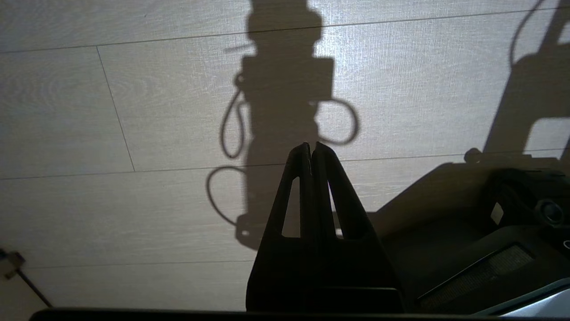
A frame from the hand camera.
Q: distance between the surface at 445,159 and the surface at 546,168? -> 6.5 in.
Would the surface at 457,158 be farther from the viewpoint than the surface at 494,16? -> Yes.
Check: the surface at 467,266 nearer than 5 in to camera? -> No.
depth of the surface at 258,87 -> 16.7 in.
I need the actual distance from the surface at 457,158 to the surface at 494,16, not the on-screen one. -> 8.0 in.
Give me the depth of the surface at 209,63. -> 16.2 in.
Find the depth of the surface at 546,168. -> 18.1 in.
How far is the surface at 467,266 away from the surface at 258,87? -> 13.5 in.
